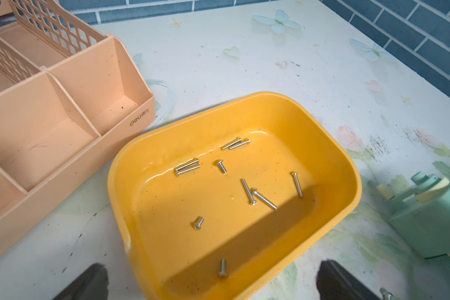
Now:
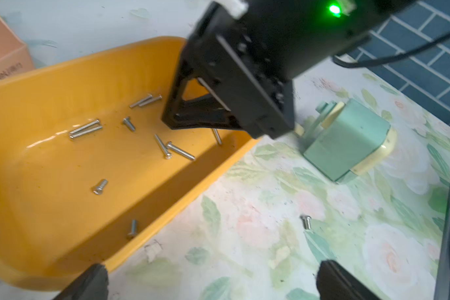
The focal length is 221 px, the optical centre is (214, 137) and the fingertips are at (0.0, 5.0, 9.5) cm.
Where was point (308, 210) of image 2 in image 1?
[389, 285]
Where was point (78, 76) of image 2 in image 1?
[192, 127]
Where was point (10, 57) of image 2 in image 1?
[143, 106]
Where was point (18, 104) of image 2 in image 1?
[149, 150]
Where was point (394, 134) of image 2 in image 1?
out of view
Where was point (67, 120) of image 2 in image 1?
[176, 160]
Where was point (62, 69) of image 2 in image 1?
[185, 123]
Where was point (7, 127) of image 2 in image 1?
[140, 165]
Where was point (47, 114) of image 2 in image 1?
[164, 155]
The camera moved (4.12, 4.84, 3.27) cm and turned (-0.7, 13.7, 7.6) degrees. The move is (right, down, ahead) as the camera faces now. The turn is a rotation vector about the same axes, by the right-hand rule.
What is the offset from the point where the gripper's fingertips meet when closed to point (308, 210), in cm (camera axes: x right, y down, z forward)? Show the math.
In image 1: (389, 285)
Lens distortion: small, but non-square pixels can throw off triangulation
Depth ~ 25.6 cm
Right of the camera ~ 10.9 cm
Down from the camera ~ 7.9 cm
From the fingertips = (right, down, depth) - fingertips = (10.9, 7.9, 25.6) - (0.0, 5.0, 9.5) = (10.9, 2.9, 16.1) cm
Would closing now pinch that exact spot? no
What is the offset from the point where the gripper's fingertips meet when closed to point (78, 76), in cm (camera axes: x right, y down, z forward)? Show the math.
In image 1: (192, 127)
Lens distortion: small
Without the rotation = (192, 127) rotated by (0.7, -13.7, -7.6) degrees = (135, 130)
Disparity in x = 135 - 78 = 57 px
Pixels from centre = 135 - 214 = -79 px
Depth = (focal length * move right - pixels from centre * move ahead) / disparity = (221 * 4.12 - (-79) * 3.27) / 57 = (910.52 - (-258.33)) / 57 = 1168.85 / 57 = 20.5 cm
Right of the camera ~ -12.5 cm
Down from the camera ~ -5.3 cm
From the fingertips = (right, down, depth) - fingertips = (-12.5, -5.3, 20.5) - (0.0, 5.0, 9.5) = (-12.5, -10.3, 11.0) cm
Would closing now pinch that exact spot? no
